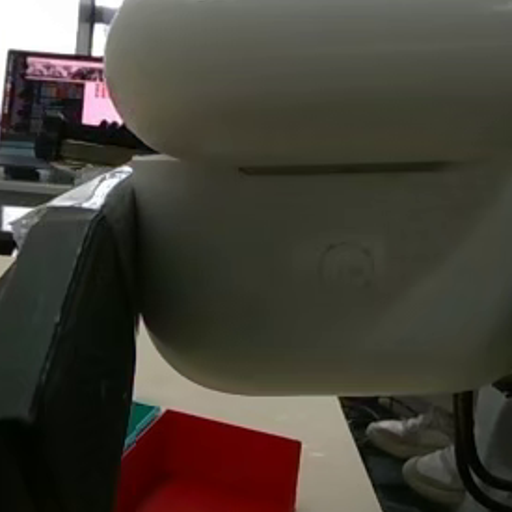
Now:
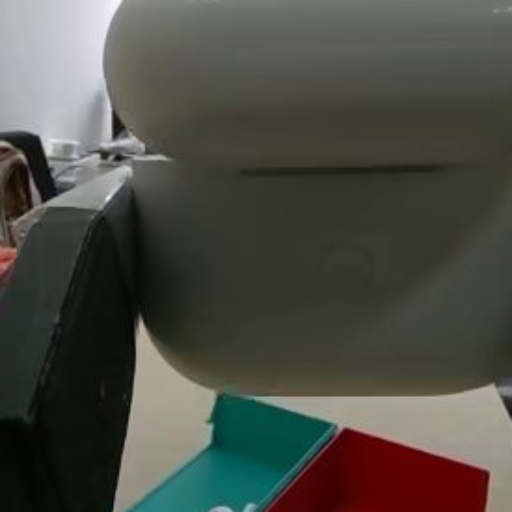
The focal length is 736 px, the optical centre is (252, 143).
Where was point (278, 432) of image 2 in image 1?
hidden
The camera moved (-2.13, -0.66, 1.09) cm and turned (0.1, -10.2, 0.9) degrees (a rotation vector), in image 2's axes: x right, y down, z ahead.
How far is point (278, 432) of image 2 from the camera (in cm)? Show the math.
Match in image 1: hidden, so can't triangulate
Depth by eye: about 41.3 cm
